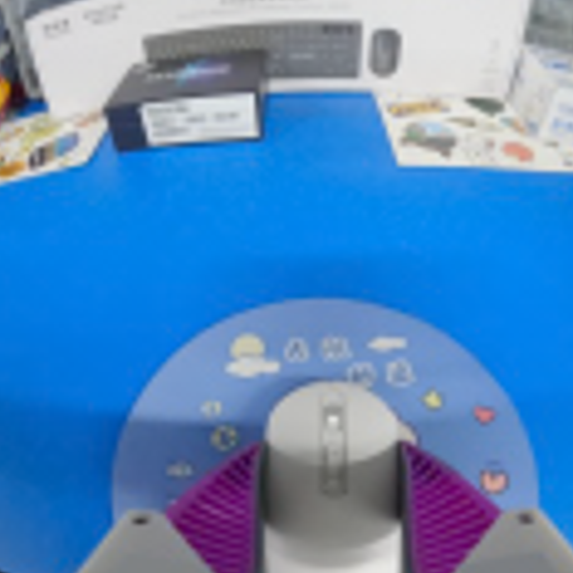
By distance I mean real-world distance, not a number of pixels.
I'd like to know the distance between the spot at pixel [124, 325] and the spot at pixel [565, 399]. No need to be exact. Approximately 0.27 metres
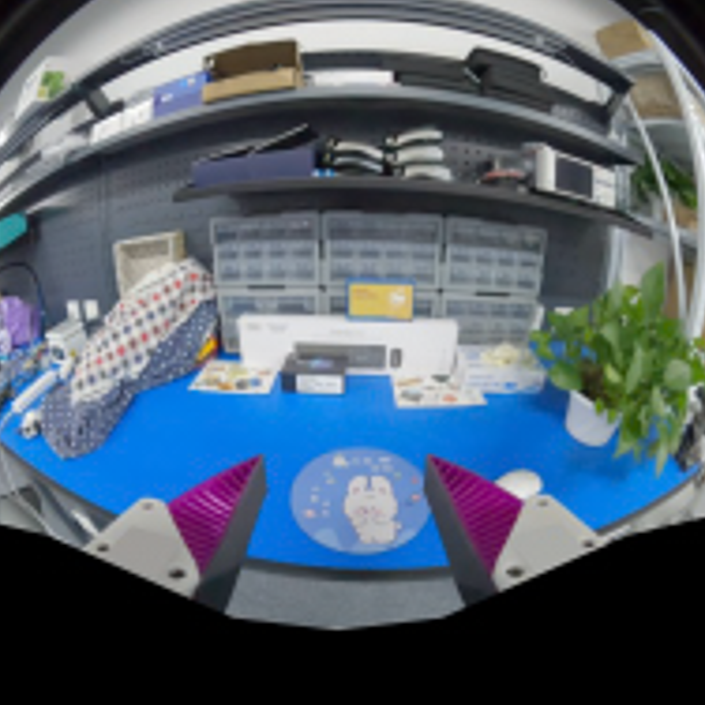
I'd like to know the distance between the spot at pixel [95, 376] and the spot at pixel [129, 294]. No need to be exact. Approximately 0.29 metres
